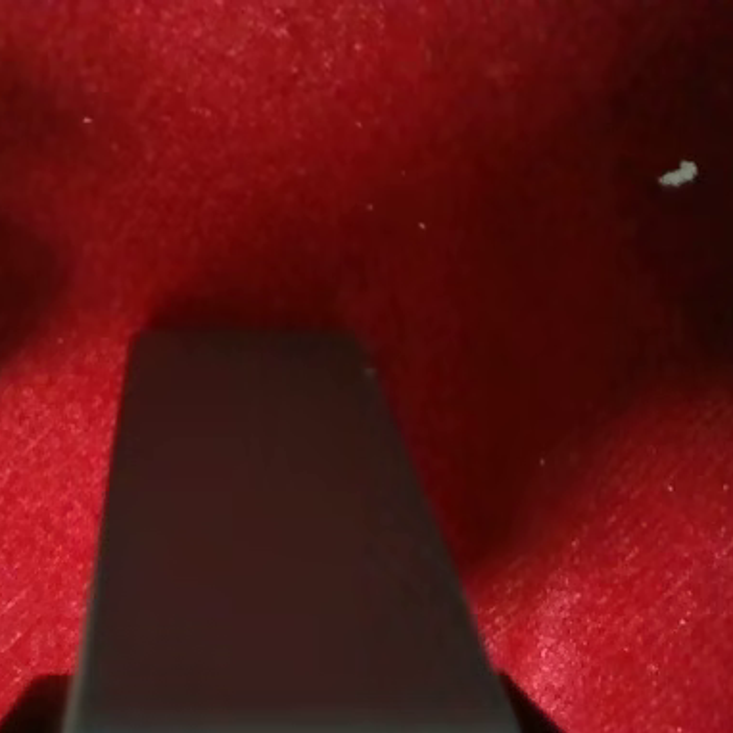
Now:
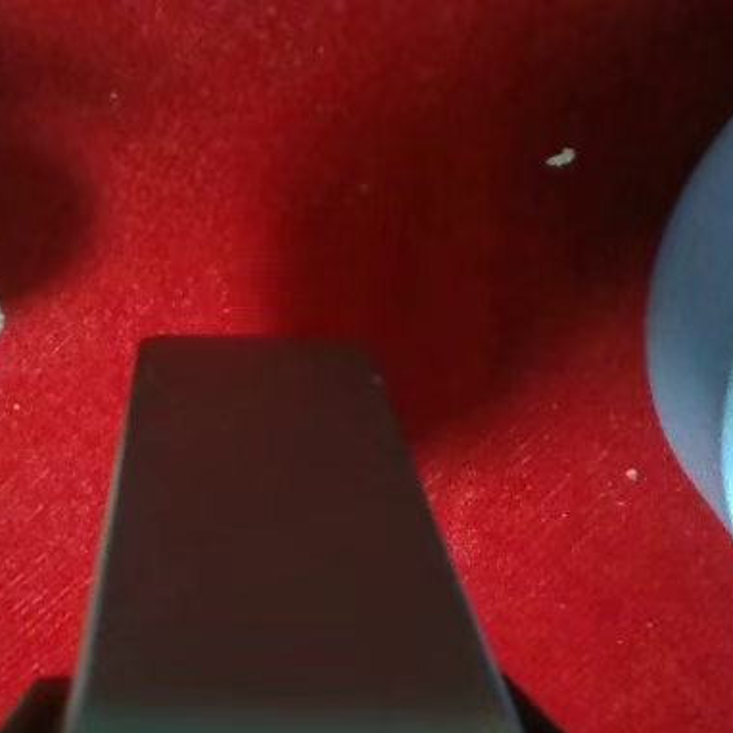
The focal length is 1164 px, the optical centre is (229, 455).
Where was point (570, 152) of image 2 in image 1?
[691, 167]
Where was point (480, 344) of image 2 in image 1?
[573, 416]
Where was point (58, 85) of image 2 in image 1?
[11, 108]
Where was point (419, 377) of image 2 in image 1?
[494, 460]
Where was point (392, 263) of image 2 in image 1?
[457, 320]
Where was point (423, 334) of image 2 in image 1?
[498, 407]
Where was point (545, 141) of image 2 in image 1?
[659, 153]
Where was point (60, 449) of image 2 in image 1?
[39, 567]
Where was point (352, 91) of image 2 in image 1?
[401, 99]
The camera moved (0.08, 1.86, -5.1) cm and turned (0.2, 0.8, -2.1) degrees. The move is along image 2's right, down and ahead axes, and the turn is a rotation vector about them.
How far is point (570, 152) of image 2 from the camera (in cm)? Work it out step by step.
Same point in image 1: (691, 167)
Lens distortion: small
Without the rotation = (691, 167) rotated by (-0.2, -0.8, 2.1) degrees = (682, 190)
Parallax in x = 682 - 570 = 112 px
Pixels from centre = 682 - 229 = 453 px
Depth = (focal length * move right - pixels from centre * move ahead) / parallax = (1164 * 0.08 - 453 * (-5.1)) / 112 = (93.12 - (-2310.3)) / 112 = 2403.42 / 112 = 21.5 cm
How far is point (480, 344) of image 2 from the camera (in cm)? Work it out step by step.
Same point in image 1: (573, 416)
Lens distortion: small
Without the rotation = (573, 416) rotated by (-0.2, -0.8, 2.1) degrees = (556, 432)
Parallax in y = 432 - 344 = 88 px
Pixels from centre = 432 - 455 = -23 px
Depth = (focal length * move down - pixels from centre * move ahead) / parallax = (1164 * 1.86 - (-23) * (-5.1)) / 88 = (2165.04 - 117.3) / 88 = 2047.74 / 88 = 23.3 cm
